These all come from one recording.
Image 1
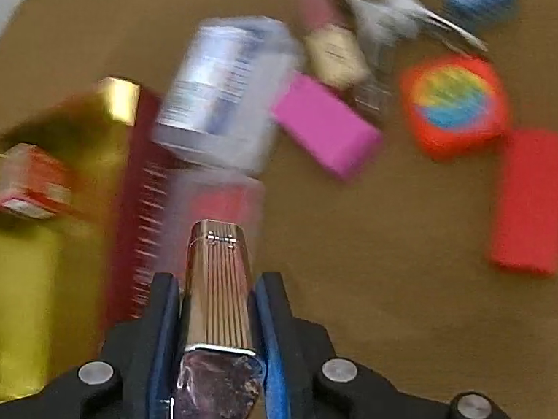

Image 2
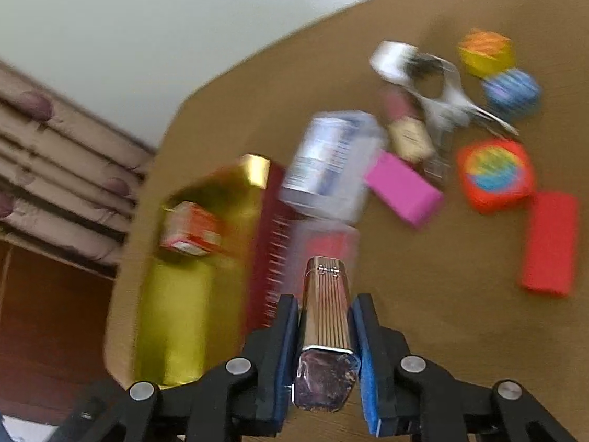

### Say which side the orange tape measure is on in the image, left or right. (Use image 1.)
right

